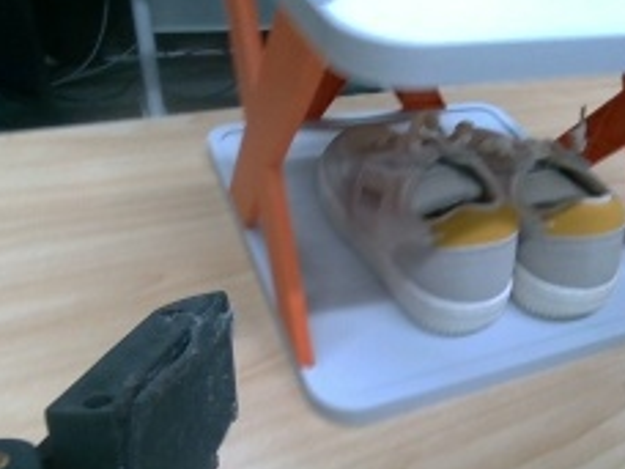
Query: Not the length, the width: how wide is the shoe located at (420,212), in inches? A rough figure will do. Return JSON.
Result: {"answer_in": 3}
Query: Estimate how far from the lens the shoe located at (420,212) is. (Unit: inches) A rough figure will do. Return JSON.
Result: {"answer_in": 11}
